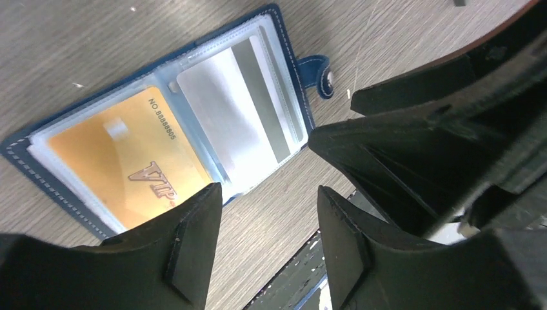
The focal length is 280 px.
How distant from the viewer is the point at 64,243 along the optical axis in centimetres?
15.2

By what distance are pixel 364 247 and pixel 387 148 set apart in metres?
0.068

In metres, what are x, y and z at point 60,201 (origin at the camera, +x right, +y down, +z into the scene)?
(-0.108, 0.023, 0.140)

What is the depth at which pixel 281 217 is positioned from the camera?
0.782 feet

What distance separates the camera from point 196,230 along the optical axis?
9.9 centimetres

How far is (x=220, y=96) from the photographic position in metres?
0.162

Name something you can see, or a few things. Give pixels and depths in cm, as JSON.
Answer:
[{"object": "orange-tan card", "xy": [122, 161], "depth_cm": 14.3}]

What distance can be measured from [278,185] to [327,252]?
10.6 cm

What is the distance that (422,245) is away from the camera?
0.068 metres

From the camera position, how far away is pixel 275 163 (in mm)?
204

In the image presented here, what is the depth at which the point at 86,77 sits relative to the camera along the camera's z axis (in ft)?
0.435

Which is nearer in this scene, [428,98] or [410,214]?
[410,214]

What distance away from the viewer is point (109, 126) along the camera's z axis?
13.5 cm

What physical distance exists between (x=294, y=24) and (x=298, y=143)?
83 millimetres

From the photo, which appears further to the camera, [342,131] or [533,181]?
[342,131]

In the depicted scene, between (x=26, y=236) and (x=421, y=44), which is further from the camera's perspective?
(x=421, y=44)

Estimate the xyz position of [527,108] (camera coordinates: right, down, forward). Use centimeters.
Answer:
(7.7, -1.4, 8.4)

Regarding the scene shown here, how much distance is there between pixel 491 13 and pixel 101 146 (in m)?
0.408
